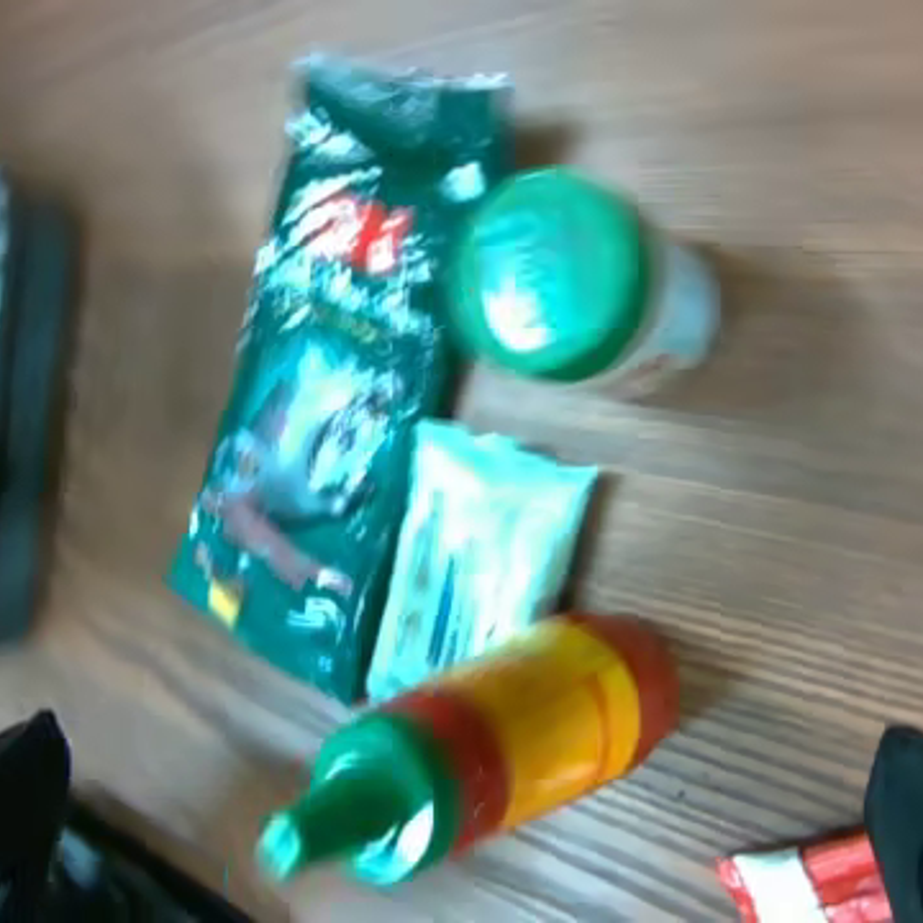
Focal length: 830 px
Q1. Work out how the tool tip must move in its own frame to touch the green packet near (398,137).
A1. Left by 0.033 m, up by 0.047 m and forward by 0.333 m.

